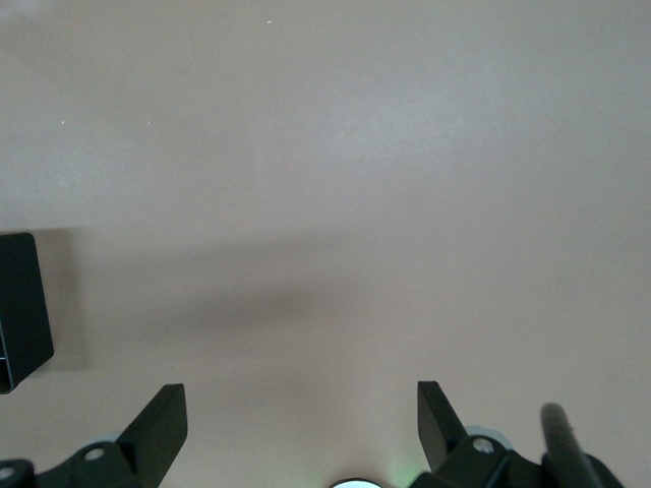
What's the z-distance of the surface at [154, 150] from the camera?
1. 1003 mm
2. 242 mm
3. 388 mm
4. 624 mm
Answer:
4.
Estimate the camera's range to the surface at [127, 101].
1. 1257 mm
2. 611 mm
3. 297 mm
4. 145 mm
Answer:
2.
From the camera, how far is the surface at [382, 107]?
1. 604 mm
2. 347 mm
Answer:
1.
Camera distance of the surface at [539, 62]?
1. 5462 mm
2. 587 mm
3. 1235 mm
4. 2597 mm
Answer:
2.
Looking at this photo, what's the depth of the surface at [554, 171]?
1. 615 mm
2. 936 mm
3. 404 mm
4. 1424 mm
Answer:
1.
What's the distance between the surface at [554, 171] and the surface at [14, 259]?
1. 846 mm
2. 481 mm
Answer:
1.
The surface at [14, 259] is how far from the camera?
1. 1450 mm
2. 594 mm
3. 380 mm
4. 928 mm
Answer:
2.
